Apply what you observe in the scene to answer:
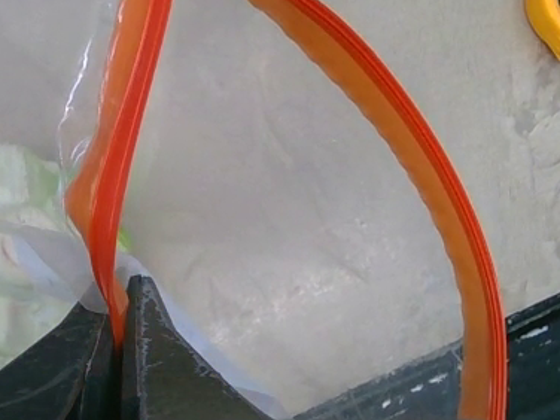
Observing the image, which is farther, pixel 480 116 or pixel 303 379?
pixel 480 116

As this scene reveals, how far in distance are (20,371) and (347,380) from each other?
0.312 metres

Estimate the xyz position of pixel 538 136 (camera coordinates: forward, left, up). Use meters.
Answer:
(0.419, -0.152, 0.045)

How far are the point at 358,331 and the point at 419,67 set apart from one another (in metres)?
0.155

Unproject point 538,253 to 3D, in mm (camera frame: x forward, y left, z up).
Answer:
(422, -152, -26)

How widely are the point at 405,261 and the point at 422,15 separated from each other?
143mm

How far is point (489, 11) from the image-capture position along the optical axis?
404 millimetres

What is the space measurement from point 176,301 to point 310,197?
94 mm

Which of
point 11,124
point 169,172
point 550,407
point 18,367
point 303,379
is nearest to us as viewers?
point 18,367

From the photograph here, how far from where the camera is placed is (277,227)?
36.0 cm

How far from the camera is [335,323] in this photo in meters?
0.375

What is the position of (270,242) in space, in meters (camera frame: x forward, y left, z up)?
(0.359, 0.007, -0.017)

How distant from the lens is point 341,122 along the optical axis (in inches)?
14.64

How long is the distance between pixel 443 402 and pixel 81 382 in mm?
348

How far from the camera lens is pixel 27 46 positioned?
305 mm

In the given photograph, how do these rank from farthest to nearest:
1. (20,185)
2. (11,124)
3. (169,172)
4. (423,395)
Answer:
(423,395), (169,172), (11,124), (20,185)

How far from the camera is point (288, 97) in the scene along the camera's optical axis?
1.181ft

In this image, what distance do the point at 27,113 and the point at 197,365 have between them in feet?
0.822

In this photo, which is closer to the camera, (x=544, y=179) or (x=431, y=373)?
(x=431, y=373)

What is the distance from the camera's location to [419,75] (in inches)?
15.30

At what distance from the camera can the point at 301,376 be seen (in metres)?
0.368

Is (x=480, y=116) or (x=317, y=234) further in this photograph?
(x=480, y=116)

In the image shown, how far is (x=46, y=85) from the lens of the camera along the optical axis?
307 millimetres
